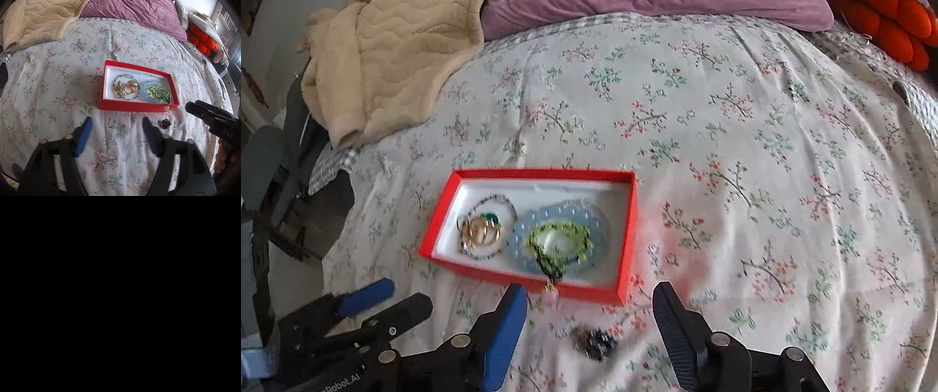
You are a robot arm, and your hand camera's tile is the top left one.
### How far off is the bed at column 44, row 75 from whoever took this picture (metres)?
0.210

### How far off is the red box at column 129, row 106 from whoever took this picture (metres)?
0.178

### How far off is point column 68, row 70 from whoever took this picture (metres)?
0.217

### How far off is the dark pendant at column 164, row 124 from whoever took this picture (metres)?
0.203

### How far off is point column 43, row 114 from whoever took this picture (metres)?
0.162

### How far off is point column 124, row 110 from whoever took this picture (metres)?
0.201

